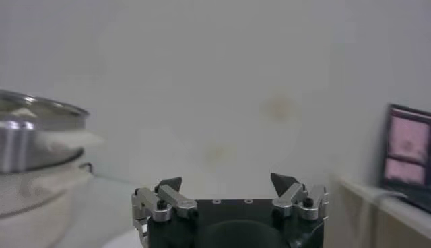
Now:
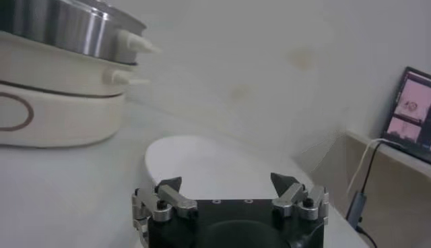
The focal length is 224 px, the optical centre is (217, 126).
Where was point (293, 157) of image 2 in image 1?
hidden
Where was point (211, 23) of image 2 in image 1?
[178, 88]
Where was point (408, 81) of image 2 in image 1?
[394, 118]
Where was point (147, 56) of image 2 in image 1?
[114, 129]
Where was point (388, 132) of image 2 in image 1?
[387, 177]
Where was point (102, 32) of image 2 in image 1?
[13, 142]
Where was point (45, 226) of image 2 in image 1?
out of view
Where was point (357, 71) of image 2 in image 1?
[338, 115]
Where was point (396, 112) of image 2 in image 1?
[390, 153]
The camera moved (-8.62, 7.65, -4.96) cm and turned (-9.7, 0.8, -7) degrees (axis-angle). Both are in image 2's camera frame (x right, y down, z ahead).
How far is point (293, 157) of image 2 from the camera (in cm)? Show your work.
Same point in image 1: hidden, so can't triangulate
Depth by eye ≈ 78.5 cm
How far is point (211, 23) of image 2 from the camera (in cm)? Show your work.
Same point in image 1: (178, 88)
Lens distortion: small
With the camera's turn undone = (178, 88) rotated by (9.7, -0.8, 7) degrees = (180, 42)
Shift in x = 180 - 211 = -31 px
Pixels from centre = 180 - 217 = -37 px
Depth = (focal length · move right - pixels from centre · move ahead) / shift = (224 · (-8.62) - (-37) · (-4.96)) / (-31) = (-1930.88 - 183.52) / (-31) = -2114.4 / (-31) = 68.2 cm
